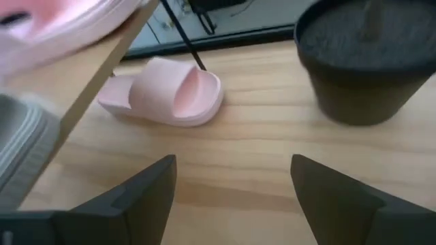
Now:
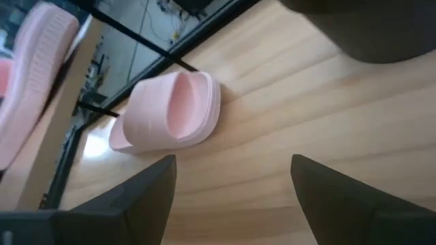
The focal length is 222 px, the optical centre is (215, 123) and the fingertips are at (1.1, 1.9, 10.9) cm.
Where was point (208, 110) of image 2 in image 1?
[211, 105]
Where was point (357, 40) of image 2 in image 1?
[332, 102]
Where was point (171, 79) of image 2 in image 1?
[186, 69]
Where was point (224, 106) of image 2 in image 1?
[221, 107]
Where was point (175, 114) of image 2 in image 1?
[179, 97]
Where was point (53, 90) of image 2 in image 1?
[107, 36]
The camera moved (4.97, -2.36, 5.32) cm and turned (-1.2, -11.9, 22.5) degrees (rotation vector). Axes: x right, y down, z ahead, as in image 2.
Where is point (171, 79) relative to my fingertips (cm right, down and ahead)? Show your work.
In image 1: (186, 69)
Lens distortion: small
With the camera's turn undone = (186, 69) rotated by (1.2, 11.9, -22.5) degrees = (212, 71)
Parallax in x = 212 - 171 = 41 px
Pixels from centre = 212 - 215 = -3 px
Depth = (focal length * move right - pixels from centre * move ahead) / parallax = (222 * 4.97 - (-3) * 5.32) / 41 = (1103.34 - (-15.96)) / 41 = 1119.3 / 41 = 27.3 cm
Right of the camera = (x - centre x) * depth / focal length = (171 - 215) * 27.3 / 222 = -5.4 cm
Down from the camera = (y - centre y) * depth / focal length = (79 - 123) * 27.3 / 222 = -5.4 cm
Offset = (right, down, depth) - fingertips = (-5.4, -5.4, 27.3) - (1.1, 1.9, 10.9) = (-6.5, -7.3, 16.4) cm
Is that point where the fingertips would close? no
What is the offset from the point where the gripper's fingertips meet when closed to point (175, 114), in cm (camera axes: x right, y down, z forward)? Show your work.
In image 1: (179, 97)
Lens distortion: small
With the camera's turn undone = (179, 97) rotated by (1.2, 11.9, -22.5) degrees = (216, 100)
Parallax in x = 216 - 175 = 41 px
Pixels from centre = 216 - 215 = 1 px
Depth = (focal length * move right - pixels from centre * move ahead) / parallax = (222 * 4.97 - 1 * 5.32) / 41 = (1103.34 - 5.32) / 41 = 1098.02 / 41 = 26.8 cm
Right of the camera = (x - centre x) * depth / focal length = (175 - 215) * 26.8 / 222 = -4.8 cm
Down from the camera = (y - centre y) * depth / focal length = (114 - 123) * 26.8 / 222 = -1.1 cm
Offset = (right, down, depth) - fingertips = (-4.8, -1.1, 26.8) - (1.1, 1.9, 10.9) = (-5.9, -3.0, 15.9) cm
Is that point where the fingertips would close? no
